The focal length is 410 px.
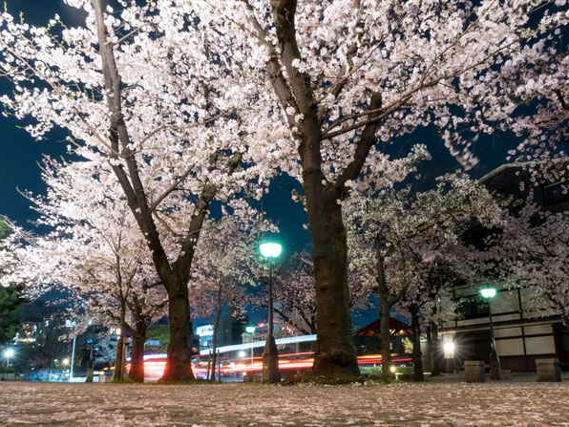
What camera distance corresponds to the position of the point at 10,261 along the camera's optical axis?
29.2m

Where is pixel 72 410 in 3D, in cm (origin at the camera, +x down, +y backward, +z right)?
(208, -443, -225)

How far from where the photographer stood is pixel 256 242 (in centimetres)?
3654

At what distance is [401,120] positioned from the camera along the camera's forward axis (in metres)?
17.3

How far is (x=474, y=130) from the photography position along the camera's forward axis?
13.8 meters

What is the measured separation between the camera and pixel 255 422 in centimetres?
346

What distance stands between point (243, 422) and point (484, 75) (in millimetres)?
15556

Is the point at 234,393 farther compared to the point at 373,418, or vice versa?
the point at 234,393

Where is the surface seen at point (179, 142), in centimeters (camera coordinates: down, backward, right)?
(-277, -1632, -413)

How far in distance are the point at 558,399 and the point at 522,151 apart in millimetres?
14010

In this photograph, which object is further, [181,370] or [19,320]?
[19,320]

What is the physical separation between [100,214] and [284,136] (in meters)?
16.0

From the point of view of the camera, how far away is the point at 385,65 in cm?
1376

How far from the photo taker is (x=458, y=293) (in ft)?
118

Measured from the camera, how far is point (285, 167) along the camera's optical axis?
16.9 meters

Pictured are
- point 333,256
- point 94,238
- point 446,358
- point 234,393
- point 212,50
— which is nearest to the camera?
point 234,393

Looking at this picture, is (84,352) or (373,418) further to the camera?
(84,352)

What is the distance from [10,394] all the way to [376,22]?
12847 millimetres

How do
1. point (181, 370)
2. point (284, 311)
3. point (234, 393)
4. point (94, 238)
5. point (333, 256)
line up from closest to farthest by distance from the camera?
point (234, 393) < point (333, 256) < point (181, 370) < point (94, 238) < point (284, 311)

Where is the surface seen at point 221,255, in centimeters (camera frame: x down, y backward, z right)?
(296, -2924, -439)

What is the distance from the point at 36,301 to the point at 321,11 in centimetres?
6635

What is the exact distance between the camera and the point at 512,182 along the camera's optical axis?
112 ft

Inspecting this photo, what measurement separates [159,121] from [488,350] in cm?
3040
